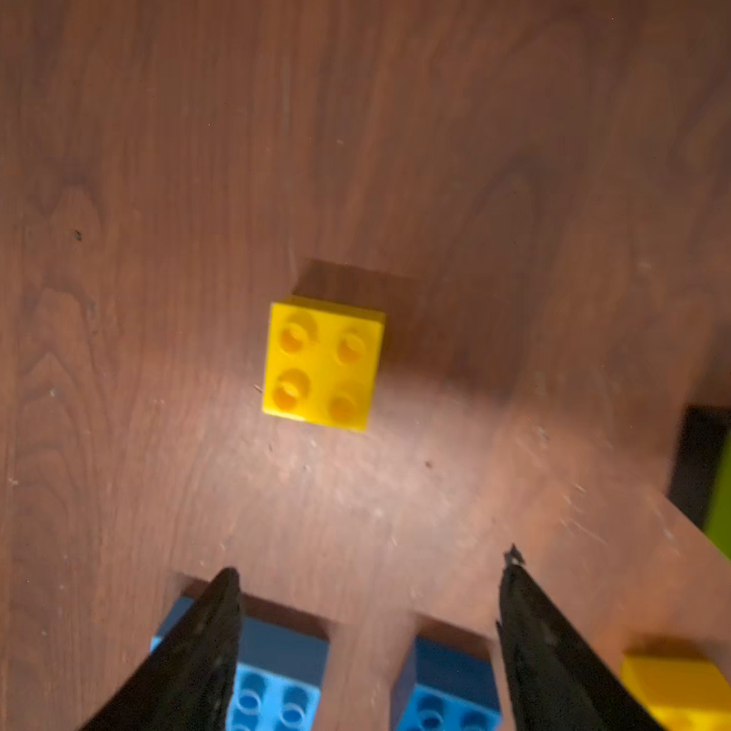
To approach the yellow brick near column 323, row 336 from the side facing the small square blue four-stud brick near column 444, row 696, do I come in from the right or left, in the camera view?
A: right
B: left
A
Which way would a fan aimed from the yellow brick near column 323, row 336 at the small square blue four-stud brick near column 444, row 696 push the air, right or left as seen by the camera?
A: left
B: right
B
